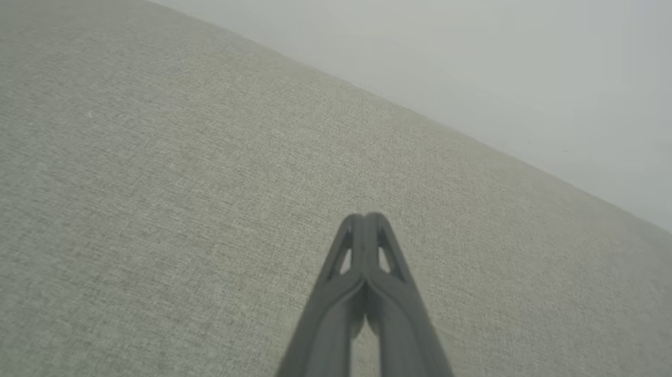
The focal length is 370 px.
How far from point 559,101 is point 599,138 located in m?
0.113

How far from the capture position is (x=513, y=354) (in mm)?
222

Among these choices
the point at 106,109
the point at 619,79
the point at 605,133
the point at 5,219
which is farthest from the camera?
the point at 605,133

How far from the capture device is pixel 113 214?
21.4cm

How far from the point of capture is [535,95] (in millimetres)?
604

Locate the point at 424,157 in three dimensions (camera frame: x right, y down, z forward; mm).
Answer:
(91, -31, 370)

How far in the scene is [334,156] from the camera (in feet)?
1.037

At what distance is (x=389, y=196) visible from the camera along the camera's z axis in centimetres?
29.7

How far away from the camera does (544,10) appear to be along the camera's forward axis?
1.740ft

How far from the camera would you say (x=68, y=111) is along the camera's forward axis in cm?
26.4

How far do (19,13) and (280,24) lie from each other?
1.203 feet

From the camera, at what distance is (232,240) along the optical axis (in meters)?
0.223

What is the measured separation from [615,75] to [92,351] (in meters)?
0.733

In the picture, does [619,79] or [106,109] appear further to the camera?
[619,79]

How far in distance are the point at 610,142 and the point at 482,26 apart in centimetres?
32.5

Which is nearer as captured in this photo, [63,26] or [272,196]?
[272,196]

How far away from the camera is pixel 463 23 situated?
0.569 metres

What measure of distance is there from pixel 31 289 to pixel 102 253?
31 millimetres

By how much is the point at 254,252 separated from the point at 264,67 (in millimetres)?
256

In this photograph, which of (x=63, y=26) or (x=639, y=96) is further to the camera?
(x=639, y=96)

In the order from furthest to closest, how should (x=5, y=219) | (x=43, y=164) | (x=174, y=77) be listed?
1. (x=174, y=77)
2. (x=43, y=164)
3. (x=5, y=219)

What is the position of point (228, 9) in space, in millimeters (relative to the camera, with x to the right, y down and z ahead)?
(-179, -303, 648)

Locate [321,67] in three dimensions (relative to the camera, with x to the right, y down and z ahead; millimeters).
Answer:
(-24, -215, 665)
